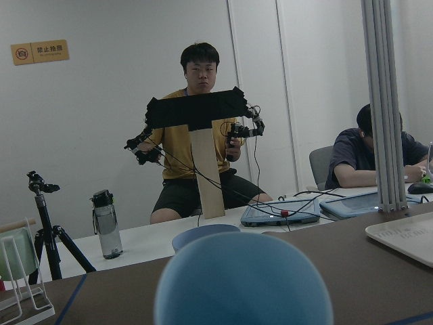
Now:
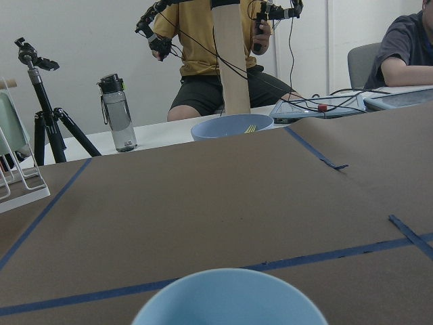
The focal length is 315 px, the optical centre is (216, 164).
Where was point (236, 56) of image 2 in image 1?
[210, 169]
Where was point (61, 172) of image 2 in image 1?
[62, 289]
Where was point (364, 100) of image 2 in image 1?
[320, 204]
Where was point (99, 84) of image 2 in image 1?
[92, 199]
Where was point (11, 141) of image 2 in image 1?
[26, 268]
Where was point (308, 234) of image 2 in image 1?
out of view
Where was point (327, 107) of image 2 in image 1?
[289, 213]
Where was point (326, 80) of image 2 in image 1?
[294, 175]
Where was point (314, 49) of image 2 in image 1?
[281, 148]
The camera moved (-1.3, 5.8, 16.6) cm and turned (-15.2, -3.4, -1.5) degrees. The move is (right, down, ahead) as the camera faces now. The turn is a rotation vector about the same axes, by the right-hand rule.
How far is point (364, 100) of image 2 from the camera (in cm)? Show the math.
Match in image 1: (320, 204)
Lens distortion: small
With the camera's turn undone = (320, 204) rotated by (15.2, 3.4, 1.5) degrees = (341, 123)
Disparity in x = 341 − 364 = -23 px
Pixels from centre = 341 − 216 = 125 px
Depth = (focal length × move right − pixels from centre × move ahead) ÷ disparity = (315 × (-1.3) − 125 × 16.6) ÷ (-23) = (-409.5 − 2075) ÷ (-23) = -2484.5 ÷ (-23) = 108.0 cm
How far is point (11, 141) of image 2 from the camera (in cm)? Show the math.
Match in image 1: (26, 268)
Lens distortion: small
With the camera's turn undone = (26, 268) rotated by (15.2, 3.4, 1.5) degrees = (57, 175)
Disparity in x = 57 − 11 = 46 px
Pixels from centre = 57 − 216 = -159 px
Depth = (focal length × move right − pixels from centre × move ahead) ÷ disparity = (315 × (-1.3) − (-159) × 16.6) ÷ 46 = (-409.5 − (-2639.4)) ÷ 46 = 2229.9 ÷ 46 = 48.5 cm
